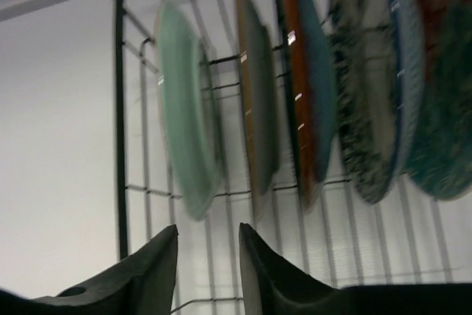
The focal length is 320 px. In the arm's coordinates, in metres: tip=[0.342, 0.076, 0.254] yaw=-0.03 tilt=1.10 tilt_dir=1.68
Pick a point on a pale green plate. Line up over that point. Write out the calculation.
Pale green plate: pixel (188, 105)
Spot straight below the gripper: (266, 246)
Error right in the image ≈ -0.031 m
Error up in the image ≈ 0.094 m
Image right, in the arm's axes = (cos(yaw), sin(yaw)) = (cos(-0.03), sin(-0.03)) = (1.000, -0.030)
Image up, in the arm's axes = (-sin(yaw), cos(yaw)) = (0.030, 1.000)
Move = error right * image right + error up * image up = -0.031 * (1.000, -0.030) + 0.094 * (0.030, 1.000) = (-0.028, 0.095) m
New position = tip + move = (0.342, 0.076) + (-0.028, 0.095) = (0.314, 0.171) m
Length of the move = sqrt((-0.028)^2 + 0.095^2) = 0.099 m
Lined up before the move (within 0.02 m)? 0.099 >= 0.02, so no
